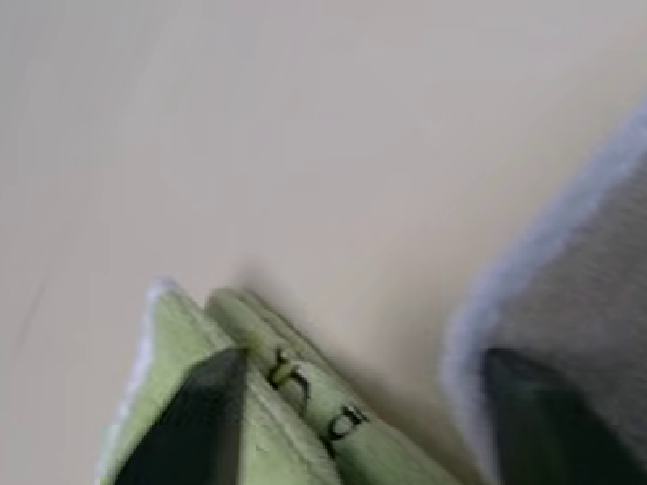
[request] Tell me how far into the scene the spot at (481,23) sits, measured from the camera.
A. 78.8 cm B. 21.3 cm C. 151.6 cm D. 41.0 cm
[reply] B.
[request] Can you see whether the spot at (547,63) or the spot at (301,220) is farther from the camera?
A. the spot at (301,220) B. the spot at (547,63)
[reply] A.
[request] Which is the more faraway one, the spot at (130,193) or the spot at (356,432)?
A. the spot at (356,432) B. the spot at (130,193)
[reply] B.
